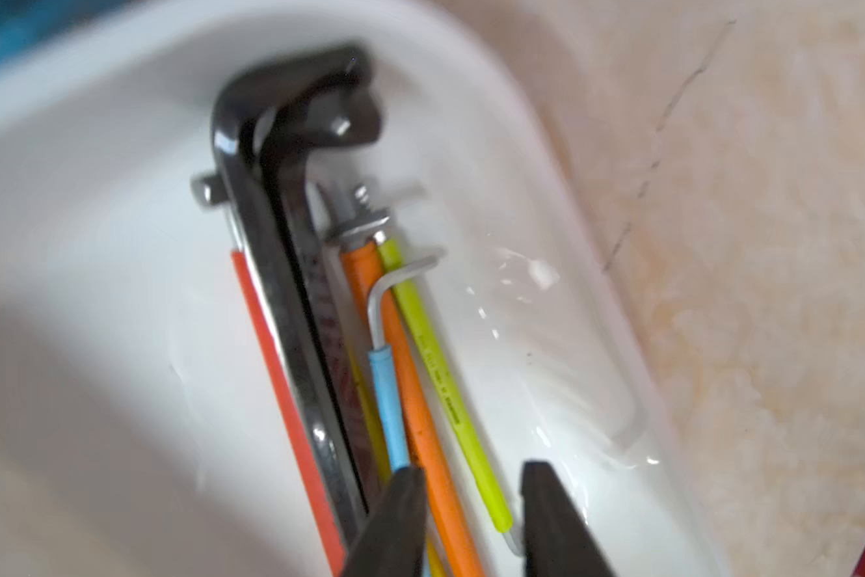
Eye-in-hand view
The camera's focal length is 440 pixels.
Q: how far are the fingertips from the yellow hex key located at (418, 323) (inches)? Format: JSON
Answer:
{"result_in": 2.6}
